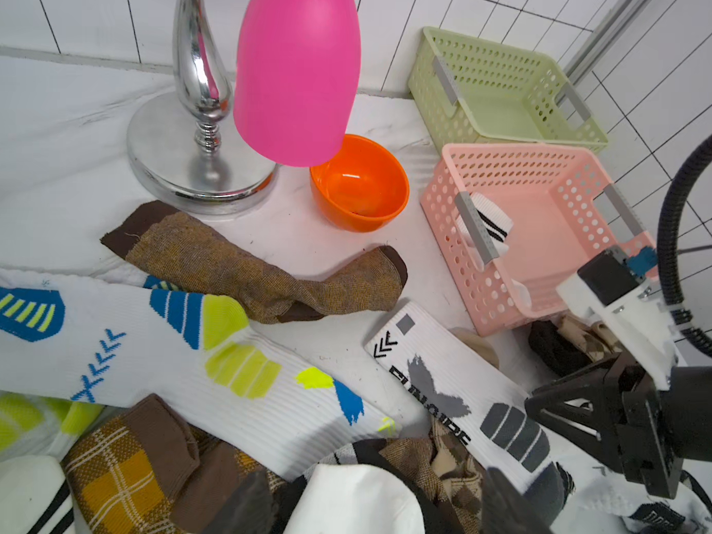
Side offset from my fingertips to the white sock @ (295, 414)?
(a) left 53 mm
(b) right 53 mm
(a) left 53 mm
remaining TCP advance to the white sock @ (295, 414)?
(a) 208 mm
(b) 141 mm
(b) 141 mm
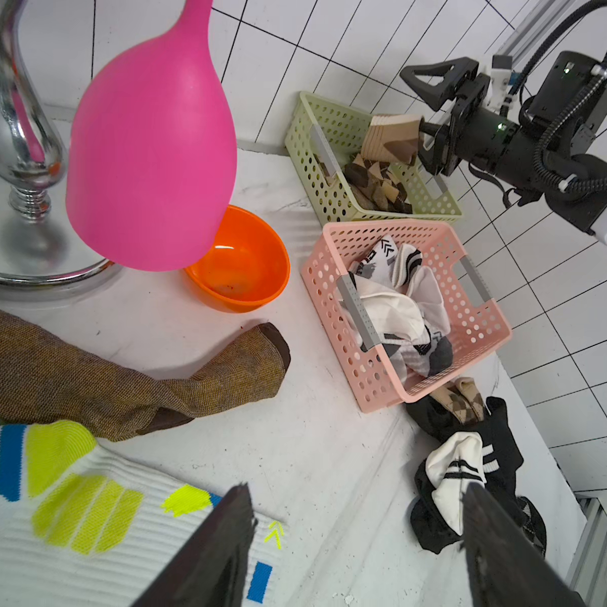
Side offset from my fingertips to the brown sock @ (53, 362)?
(a) right 195 mm
(b) left 195 mm
(b) left 195 mm
remaining TCP advance to the brown sock @ (53, 362)?
(a) 247 mm
(b) 125 mm
(c) 488 mm
(b) 125 mm
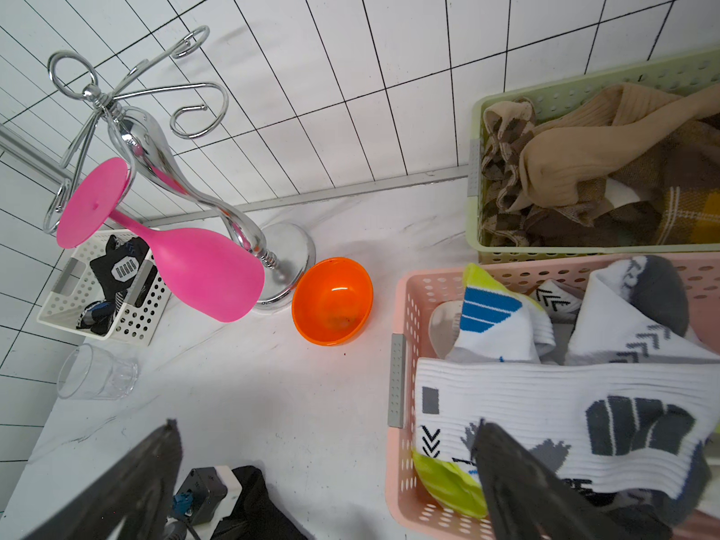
Side offset from my fingertips to the pink perforated basket @ (413, 311)?
(a) right 97 mm
(b) left 97 mm
(a) right 97 mm
remaining TCP advance to the pink perforated basket @ (413, 311)?
(a) 222 mm
(b) 404 mm
(a) 222 mm
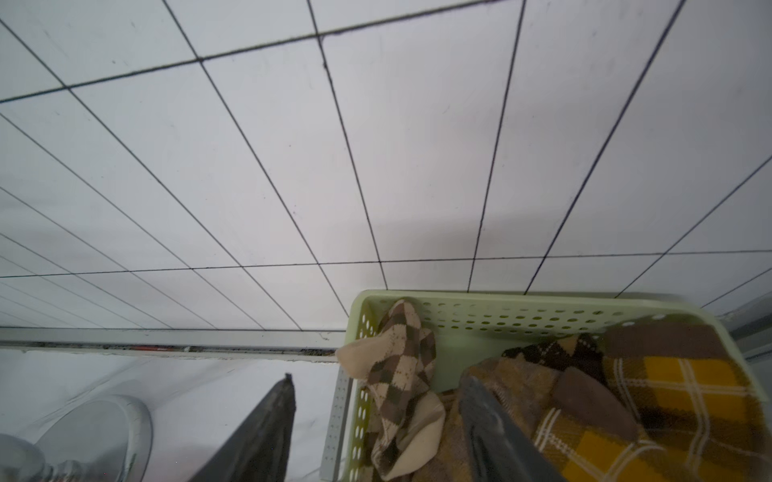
Side offset from my fingertips to the green basket @ (480, 299)?
(a) left 98 mm
(b) right 98 mm
(b) right 98 mm
remaining TCP advance to the green basket @ (480, 299)?
(a) 142 mm
(b) 302 mm
(a) 142 mm
